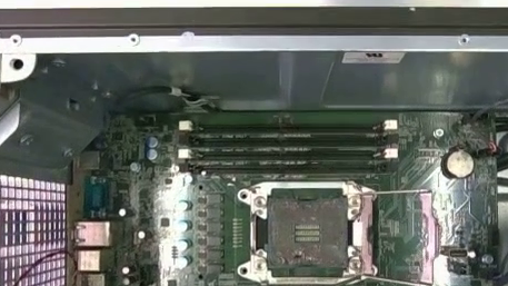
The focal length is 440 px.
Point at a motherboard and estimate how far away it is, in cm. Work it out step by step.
Pixel: (232, 210)
Edges: (79, 260), (496, 258)
Apparent size = sqrt((496 - 79)**2 + (260 - 258)**2) = 417 px
Actual size ~ 30.1 cm
Depth = focal length * actual size / apparent size = 440 * 30.1 / 417 = 31.8 cm
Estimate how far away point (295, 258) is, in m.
0.327
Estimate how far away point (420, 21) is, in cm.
18.3
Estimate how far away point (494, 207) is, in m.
0.330
